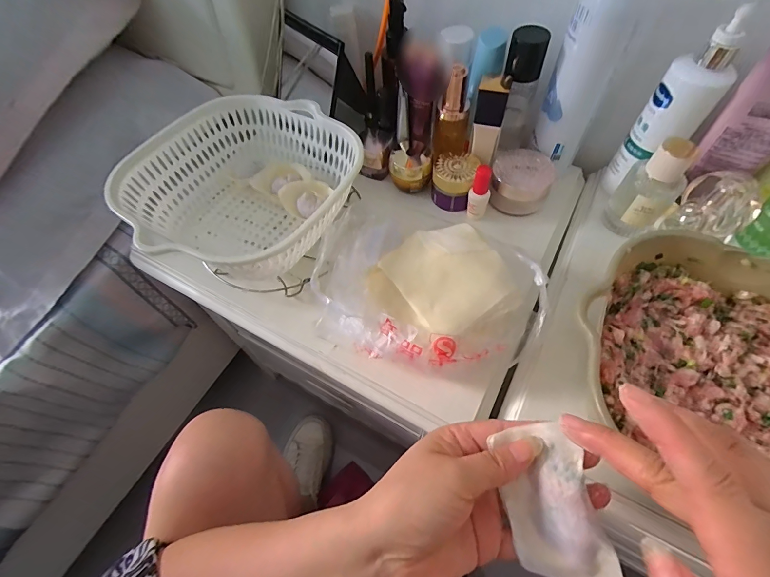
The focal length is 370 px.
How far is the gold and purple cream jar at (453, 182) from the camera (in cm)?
44.2
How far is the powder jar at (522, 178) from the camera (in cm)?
43.0
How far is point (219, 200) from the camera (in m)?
0.352
